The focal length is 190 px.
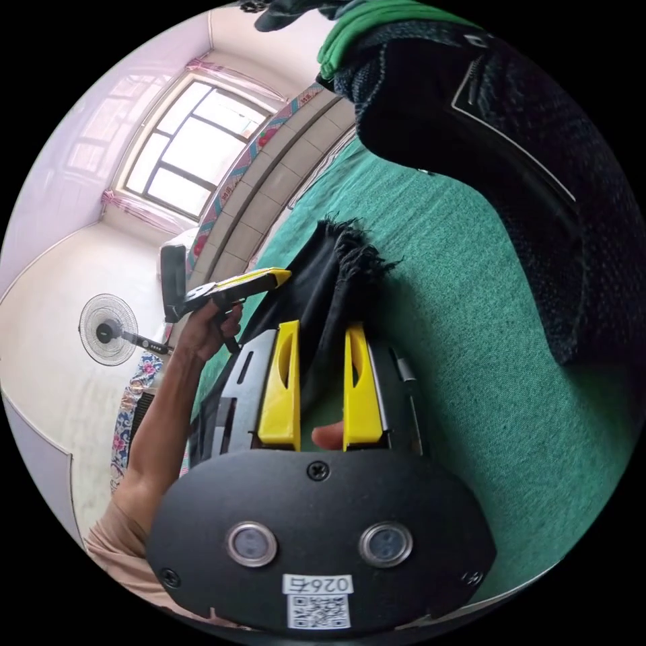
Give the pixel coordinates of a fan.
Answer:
(108, 330)

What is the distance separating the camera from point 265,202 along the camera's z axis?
2477 millimetres

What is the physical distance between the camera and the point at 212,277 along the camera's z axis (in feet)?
9.716

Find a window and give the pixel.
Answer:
(188, 155)

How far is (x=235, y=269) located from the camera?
304.1 cm

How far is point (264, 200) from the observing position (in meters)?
2.454

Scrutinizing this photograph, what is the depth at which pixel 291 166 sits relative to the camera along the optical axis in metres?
2.213

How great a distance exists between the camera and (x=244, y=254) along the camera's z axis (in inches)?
114.85

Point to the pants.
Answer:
(343, 262)
